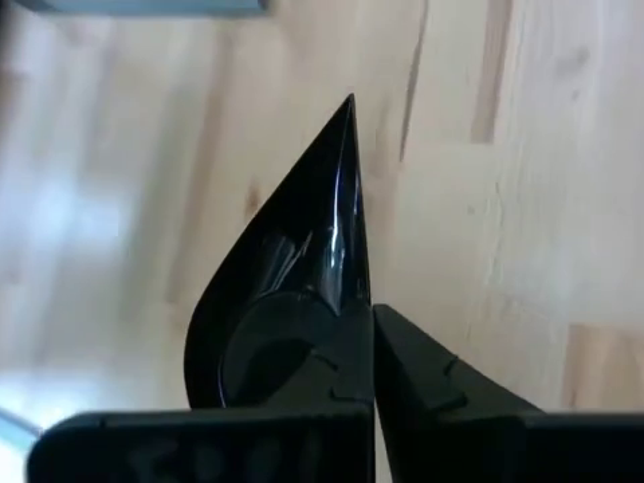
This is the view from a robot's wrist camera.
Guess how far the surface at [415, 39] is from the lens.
243 mm
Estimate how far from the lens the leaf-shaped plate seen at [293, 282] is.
136 mm
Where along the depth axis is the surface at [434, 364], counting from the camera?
72 mm
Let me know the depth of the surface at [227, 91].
282 mm
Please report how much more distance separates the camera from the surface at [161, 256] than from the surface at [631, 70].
77 mm
